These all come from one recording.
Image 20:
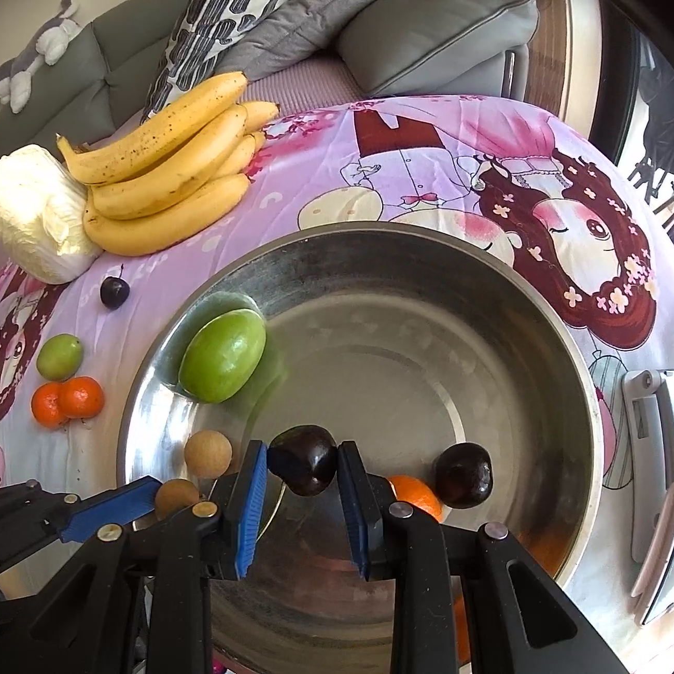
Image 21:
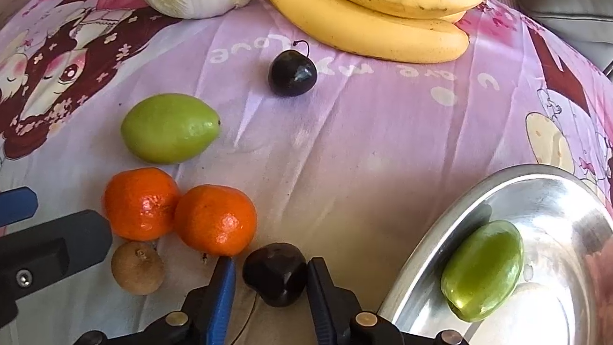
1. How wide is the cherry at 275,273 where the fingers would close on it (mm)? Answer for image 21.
It's about 28 millimetres across.
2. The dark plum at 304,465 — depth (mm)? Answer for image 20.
About 114 millimetres from the camera.
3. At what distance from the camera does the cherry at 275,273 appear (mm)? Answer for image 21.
Approximately 114 millimetres.
